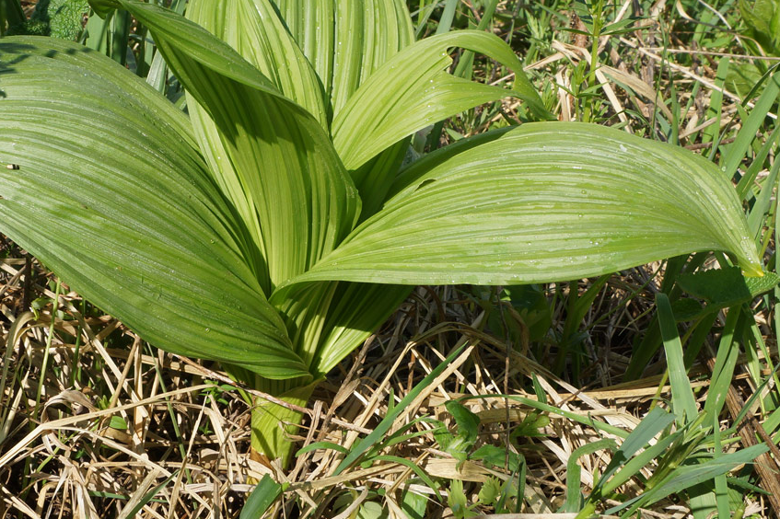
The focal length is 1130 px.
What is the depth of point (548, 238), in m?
0.532
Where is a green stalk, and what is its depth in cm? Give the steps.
Location: (277, 418)
Edge pixels: (268, 460), (286, 379)
Apparent size = sqrt((286 - 268)^2 + (460 - 379)^2) = 83 px
Real size ≈ 4.7 cm
Distance from the camera = focal length * real size / apparent size = 1130 * 4.7 / 83 = 64.0 cm
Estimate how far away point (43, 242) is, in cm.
52.2
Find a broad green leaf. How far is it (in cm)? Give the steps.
Location: (545, 213)
Edge pixels: (299, 279), (734, 192)
Apparent size = sqrt((734 - 299)^2 + (279 - 192)^2) = 444 px
Real size ≈ 21.7 cm
Distance from the camera = focal length * real size / apparent size = 1130 * 21.7 / 444 = 55.2 cm
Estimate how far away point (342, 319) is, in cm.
64.4
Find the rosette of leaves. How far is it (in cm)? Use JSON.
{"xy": [293, 164], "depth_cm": 58.4}
